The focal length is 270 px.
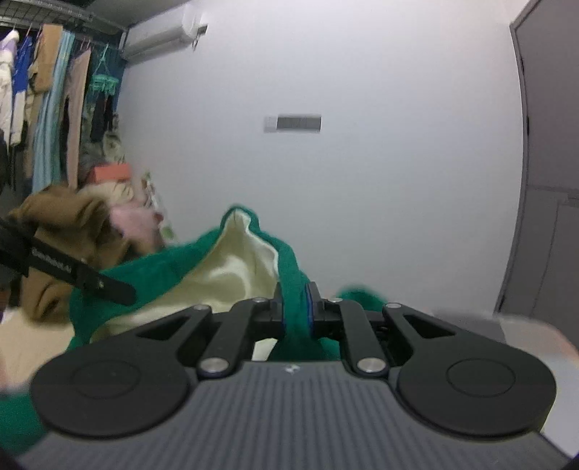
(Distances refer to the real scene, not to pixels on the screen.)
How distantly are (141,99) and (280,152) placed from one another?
53.77 inches

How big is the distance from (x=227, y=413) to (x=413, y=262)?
1606mm

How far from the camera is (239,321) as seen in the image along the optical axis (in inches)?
3.16

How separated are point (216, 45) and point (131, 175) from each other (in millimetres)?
1237

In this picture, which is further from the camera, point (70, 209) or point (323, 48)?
point (323, 48)

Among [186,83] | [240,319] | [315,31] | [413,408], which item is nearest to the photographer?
[413,408]

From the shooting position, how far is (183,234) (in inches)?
74.45

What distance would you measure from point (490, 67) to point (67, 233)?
2125 millimetres

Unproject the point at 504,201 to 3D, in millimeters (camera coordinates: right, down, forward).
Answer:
(1248, -134, 1242)

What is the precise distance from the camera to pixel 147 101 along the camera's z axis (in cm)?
181.3

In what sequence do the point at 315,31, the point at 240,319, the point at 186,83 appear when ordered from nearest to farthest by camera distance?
the point at 240,319 < the point at 315,31 < the point at 186,83

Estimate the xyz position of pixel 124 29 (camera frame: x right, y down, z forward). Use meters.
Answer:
(-1.475, -1.691, 1.519)

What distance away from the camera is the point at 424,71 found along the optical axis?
127.0cm

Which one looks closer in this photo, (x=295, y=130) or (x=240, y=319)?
(x=240, y=319)

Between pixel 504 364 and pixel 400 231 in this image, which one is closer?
pixel 504 364

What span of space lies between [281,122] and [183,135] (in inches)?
29.48

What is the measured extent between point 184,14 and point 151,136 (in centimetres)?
100.5

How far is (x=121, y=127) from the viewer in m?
1.935

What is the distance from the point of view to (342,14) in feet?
4.344

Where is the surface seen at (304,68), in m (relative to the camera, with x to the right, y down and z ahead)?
(0.061, -0.957, 1.461)

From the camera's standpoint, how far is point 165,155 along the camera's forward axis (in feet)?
6.013

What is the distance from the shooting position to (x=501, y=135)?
1190 millimetres

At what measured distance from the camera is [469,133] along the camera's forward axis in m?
1.256
